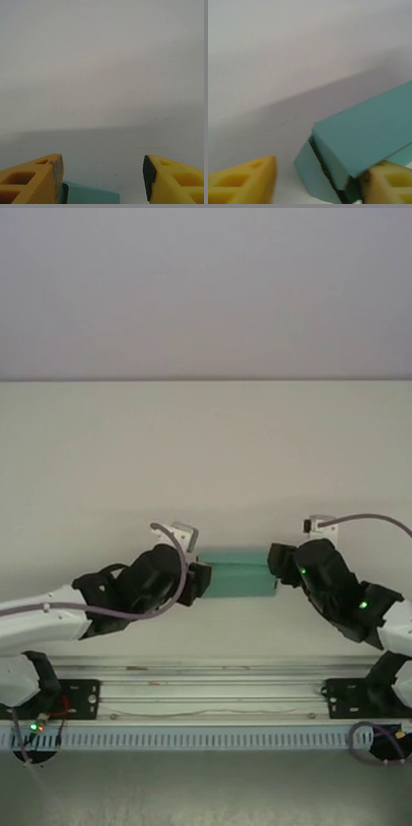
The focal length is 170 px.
### Estimate depth: the box at (384, 123). Measure in millimetres.
93

### What depth does the camera see the spot at (349, 20) at, in millimetres?
295

### The spot at (336, 69) is how far from the camera, in millimetres?
245

### I need to know: is the spot at (261, 182) over 200 mm from the camera?
Nope

### Give the depth of the spot at (392, 154) relative to the camera. Measure in millimetres.
83

### Estimate the camera's range to the spot at (227, 55). Measure in millimetres.
219

